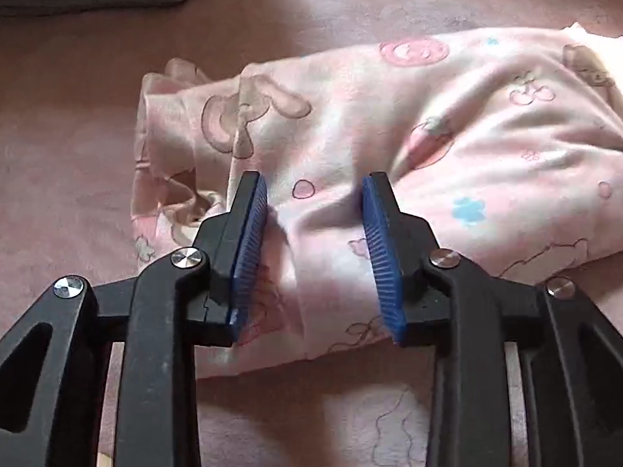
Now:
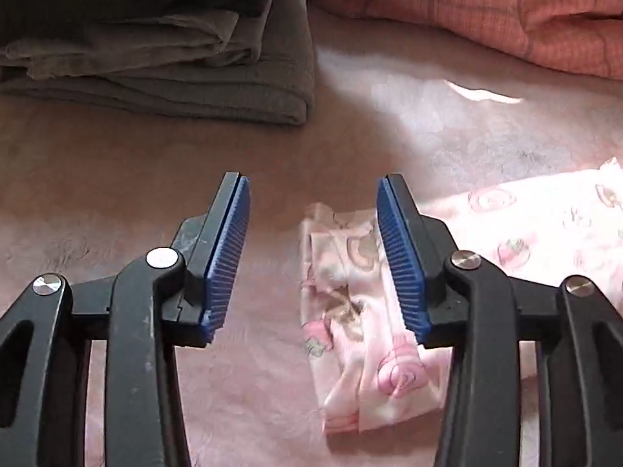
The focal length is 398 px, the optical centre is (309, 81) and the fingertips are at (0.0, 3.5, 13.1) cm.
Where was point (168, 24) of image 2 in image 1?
out of view
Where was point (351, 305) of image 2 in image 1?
[197, 200]
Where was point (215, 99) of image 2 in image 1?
out of view
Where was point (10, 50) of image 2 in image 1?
out of view
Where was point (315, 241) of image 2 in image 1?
[152, 105]
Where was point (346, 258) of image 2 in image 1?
[197, 130]
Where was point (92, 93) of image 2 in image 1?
out of view
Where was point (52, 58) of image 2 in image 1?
out of view
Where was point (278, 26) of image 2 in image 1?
out of view
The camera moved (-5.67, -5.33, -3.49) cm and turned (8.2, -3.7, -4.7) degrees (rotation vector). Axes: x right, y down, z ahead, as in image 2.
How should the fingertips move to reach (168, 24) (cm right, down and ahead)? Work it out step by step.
Same point in image 1: out of view, so can't triangulate
Estimated depth: about 25.9 cm
Right of the camera: about -9.7 cm
Down from the camera: about -3.9 cm
Offset = (right, down, depth) - fingertips = (-9.7, -3.9, 25.9) - (0.0, 3.5, 13.1) = (-9.7, -7.4, 12.8) cm
Would the fingertips close on that exact spot? no
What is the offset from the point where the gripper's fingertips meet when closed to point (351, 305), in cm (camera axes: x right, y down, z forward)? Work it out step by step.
Same point in image 1: (197, 200)
Lens distortion: too large to triangulate
Estimated depth: about 16.8 cm
Right of the camera: about 2.0 cm
Down from the camera: about 10.7 cm
Offset = (right, down, depth) - fingertips = (2.0, 10.7, 16.8) - (0.0, 3.5, 13.1) = (2.0, 7.2, 3.7) cm
Would the fingertips close on that exact spot? no
